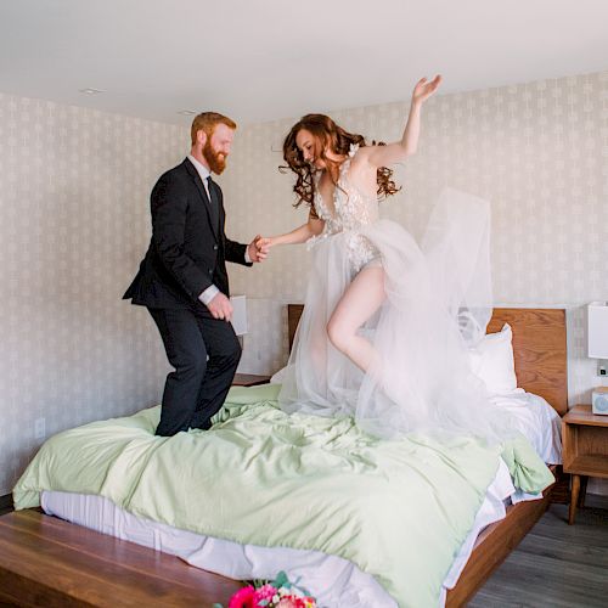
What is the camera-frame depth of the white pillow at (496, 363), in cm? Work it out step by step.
Edges: (504, 324), (511, 393)
True size parallel to the image plane ≈ 37.0 cm
Size in the image = √((511 − 504)² + (393 − 324)²) = 69 px
Focal length ≈ 730 px
Depth = focal length × true size / size in the image = 730 × 37.0 / 69 = 391.4 cm
